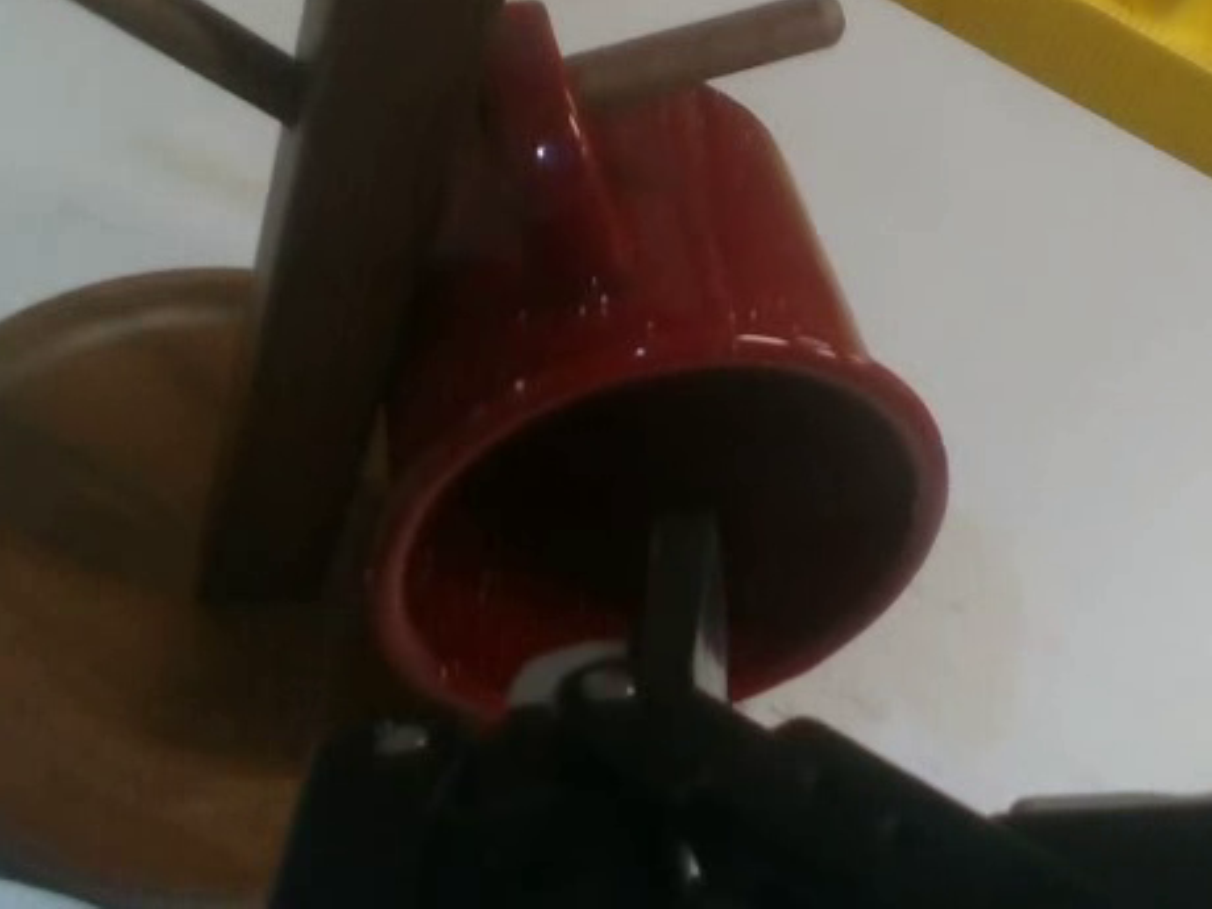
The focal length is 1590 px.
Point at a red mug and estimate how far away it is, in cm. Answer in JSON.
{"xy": [636, 349], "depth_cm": 24.3}
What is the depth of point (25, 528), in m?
0.315
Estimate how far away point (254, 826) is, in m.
0.291
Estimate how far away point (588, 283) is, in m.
0.251
